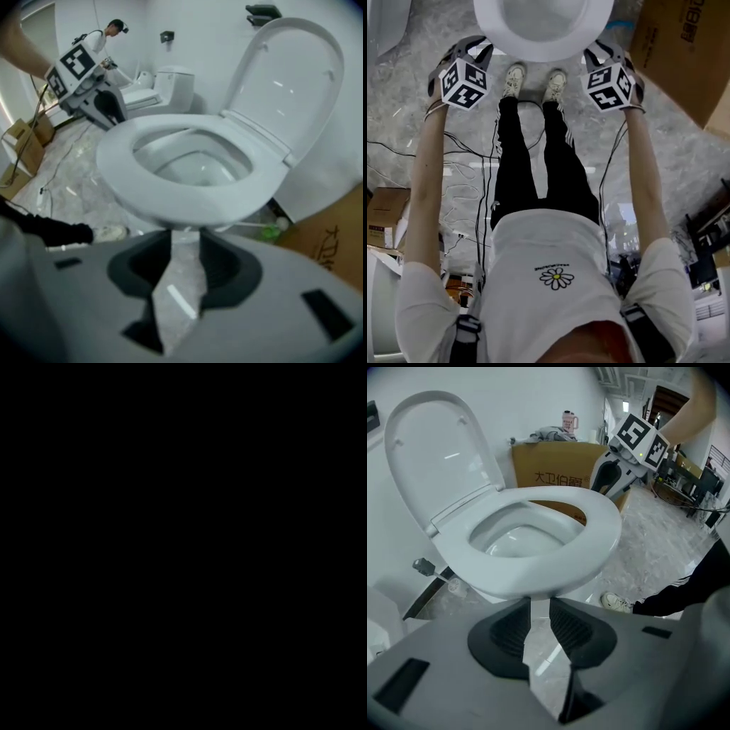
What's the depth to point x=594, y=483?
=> 22.0 cm
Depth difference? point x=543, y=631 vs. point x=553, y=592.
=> 38.0 cm
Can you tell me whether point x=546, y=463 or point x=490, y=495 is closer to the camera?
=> Point x=490, y=495
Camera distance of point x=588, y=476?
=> 49.7 cm
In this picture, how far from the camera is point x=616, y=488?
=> 18.4 cm
